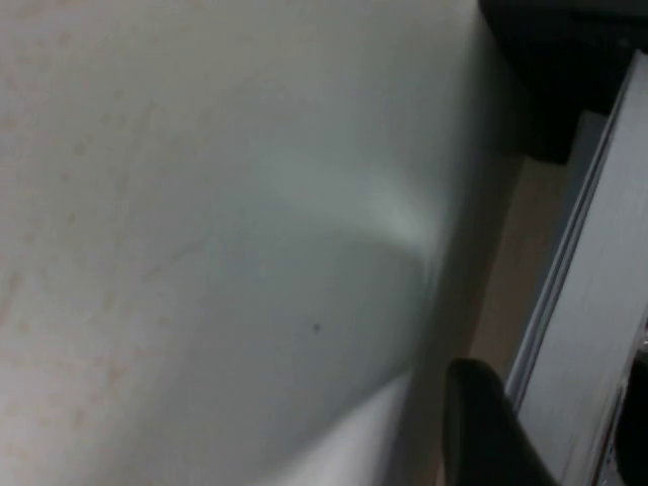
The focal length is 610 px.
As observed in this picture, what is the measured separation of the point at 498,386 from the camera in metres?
0.099

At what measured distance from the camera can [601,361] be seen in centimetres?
10.4

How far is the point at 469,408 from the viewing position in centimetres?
9.1

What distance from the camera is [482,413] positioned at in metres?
0.089

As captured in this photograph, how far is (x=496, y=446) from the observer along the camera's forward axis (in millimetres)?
81

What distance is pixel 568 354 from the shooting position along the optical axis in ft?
0.347

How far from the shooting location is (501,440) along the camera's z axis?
0.269 ft
